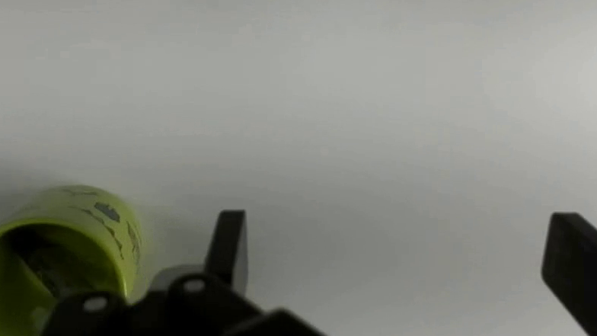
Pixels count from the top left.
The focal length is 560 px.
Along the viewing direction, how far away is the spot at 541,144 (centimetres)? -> 42.3 cm.
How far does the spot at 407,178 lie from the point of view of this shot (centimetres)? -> 41.0 cm.
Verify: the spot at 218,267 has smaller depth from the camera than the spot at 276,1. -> Yes.
